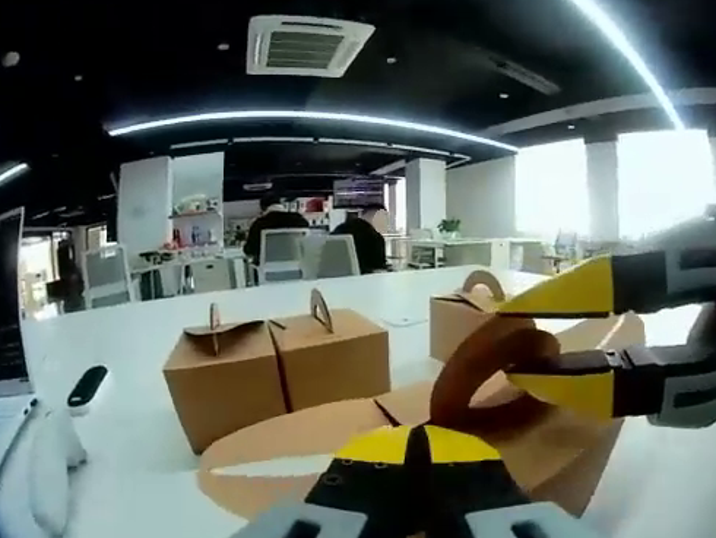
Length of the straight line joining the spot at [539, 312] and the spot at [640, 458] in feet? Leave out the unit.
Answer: 0.6
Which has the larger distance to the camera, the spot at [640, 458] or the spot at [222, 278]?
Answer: spot at [222, 278]
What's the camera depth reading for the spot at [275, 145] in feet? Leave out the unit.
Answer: 16.0
